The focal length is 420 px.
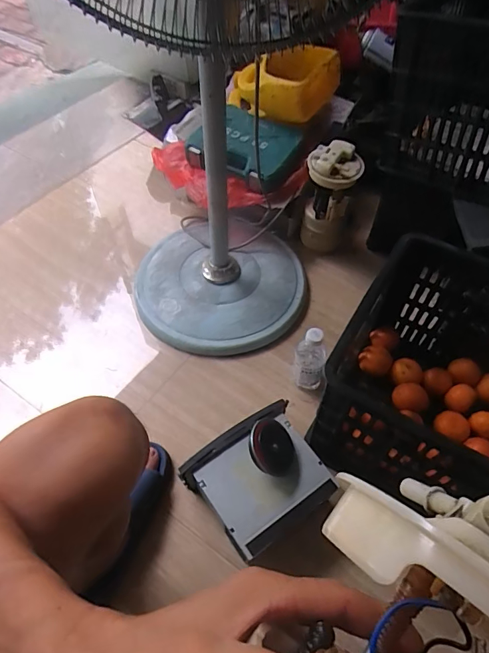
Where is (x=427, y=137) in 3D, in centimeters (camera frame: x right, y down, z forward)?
(34.8, -35.6, 80.6)

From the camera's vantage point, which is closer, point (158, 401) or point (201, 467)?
point (201, 467)

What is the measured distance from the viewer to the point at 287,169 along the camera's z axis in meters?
0.994

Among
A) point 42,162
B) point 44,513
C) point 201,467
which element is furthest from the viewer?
point 42,162

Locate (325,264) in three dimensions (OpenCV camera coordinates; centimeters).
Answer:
(20.4, -15.3, 104.6)

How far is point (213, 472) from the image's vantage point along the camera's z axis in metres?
0.631

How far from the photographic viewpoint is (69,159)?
1213 mm

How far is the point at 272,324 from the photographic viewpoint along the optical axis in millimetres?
899

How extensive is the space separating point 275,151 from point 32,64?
4.362ft

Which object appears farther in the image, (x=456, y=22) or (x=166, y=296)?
(x=166, y=296)

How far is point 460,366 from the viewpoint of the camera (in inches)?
31.06

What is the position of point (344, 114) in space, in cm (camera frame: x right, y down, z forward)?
(26.6, -55.9, 113.4)

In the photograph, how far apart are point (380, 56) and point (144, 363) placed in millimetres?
944

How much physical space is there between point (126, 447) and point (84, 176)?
3.498ft

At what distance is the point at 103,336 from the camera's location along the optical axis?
92.2cm

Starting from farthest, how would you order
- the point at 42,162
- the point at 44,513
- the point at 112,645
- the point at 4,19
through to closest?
the point at 4,19 > the point at 42,162 > the point at 44,513 > the point at 112,645

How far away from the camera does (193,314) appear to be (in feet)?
2.990

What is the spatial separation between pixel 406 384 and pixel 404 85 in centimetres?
52.8

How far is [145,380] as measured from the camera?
869 millimetres

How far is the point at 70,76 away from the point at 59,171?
2.346 feet

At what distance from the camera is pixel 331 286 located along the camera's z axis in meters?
0.997

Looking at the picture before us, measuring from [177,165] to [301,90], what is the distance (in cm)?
33.4

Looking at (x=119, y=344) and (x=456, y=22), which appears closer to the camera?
(x=456, y=22)
